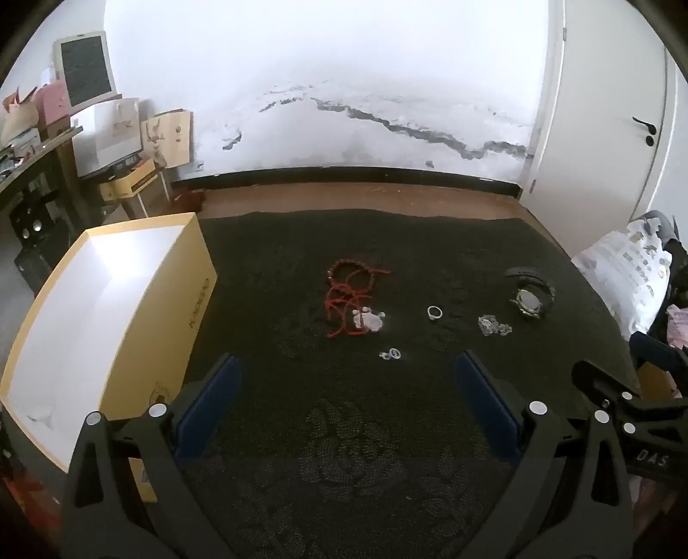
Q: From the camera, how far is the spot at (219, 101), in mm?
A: 1143 mm.
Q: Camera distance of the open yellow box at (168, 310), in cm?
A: 21.6 cm.
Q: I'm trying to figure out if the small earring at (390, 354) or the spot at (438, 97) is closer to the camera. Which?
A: The small earring at (390, 354).
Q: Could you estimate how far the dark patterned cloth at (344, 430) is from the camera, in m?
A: 0.215 m.
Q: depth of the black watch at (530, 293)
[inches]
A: 12.7 in.
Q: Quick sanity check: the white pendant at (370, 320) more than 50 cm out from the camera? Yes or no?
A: No.
